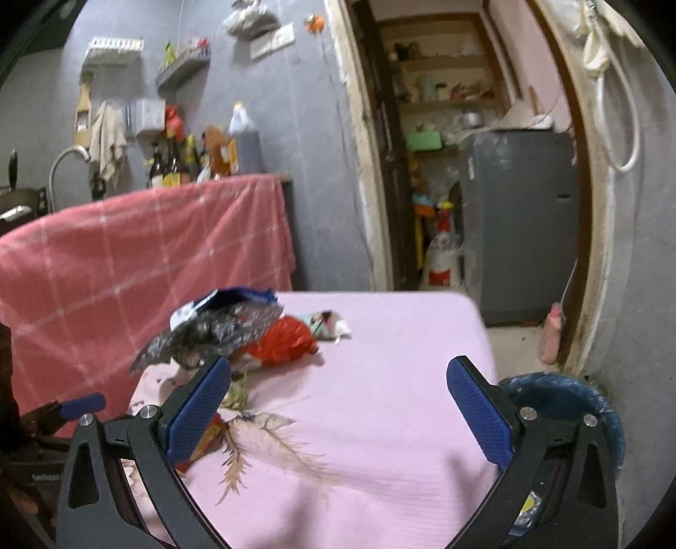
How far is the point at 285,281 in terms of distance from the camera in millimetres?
706

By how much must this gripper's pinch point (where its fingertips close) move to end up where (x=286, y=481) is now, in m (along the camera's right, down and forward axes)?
(-0.038, 0.117, 0.024)

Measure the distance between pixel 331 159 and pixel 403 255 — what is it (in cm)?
94.2

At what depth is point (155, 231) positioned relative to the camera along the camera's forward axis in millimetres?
344

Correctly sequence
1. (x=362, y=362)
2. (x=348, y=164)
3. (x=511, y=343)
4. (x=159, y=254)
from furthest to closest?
(x=511, y=343)
(x=348, y=164)
(x=159, y=254)
(x=362, y=362)

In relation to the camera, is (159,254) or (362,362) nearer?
(362,362)

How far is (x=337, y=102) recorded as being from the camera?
59.7 centimetres

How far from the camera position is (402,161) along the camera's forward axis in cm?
131.0

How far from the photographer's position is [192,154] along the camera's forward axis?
0.732m

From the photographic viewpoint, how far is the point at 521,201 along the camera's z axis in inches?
31.19

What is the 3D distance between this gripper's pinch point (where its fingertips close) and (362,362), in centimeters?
16.5

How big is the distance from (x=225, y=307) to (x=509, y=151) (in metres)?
1.059

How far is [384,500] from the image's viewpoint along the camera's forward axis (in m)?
0.129

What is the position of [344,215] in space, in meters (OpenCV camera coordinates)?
(0.025, -0.186, 0.720)

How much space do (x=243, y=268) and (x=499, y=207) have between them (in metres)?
0.926

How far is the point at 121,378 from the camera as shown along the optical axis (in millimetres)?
274

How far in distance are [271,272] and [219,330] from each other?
1.407 feet

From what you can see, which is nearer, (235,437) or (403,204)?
(235,437)

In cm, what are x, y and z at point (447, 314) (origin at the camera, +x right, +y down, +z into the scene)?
(15.8, 4.7, 34.1)

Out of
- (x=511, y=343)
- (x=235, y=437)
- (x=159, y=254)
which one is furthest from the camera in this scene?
(x=511, y=343)

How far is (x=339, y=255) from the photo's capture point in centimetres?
77.0

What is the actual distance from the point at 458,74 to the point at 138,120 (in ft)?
6.708

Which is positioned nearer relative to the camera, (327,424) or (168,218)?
(327,424)

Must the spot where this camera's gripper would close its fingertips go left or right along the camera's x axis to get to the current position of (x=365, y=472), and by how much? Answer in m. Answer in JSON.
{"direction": "right", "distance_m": 0.021}

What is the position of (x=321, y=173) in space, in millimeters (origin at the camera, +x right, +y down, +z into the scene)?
(-40, -307, 695)

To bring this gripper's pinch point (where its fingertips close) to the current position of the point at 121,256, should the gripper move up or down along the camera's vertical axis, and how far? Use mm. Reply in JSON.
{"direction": "up", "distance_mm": 73}

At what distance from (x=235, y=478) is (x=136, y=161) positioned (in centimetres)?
103.7
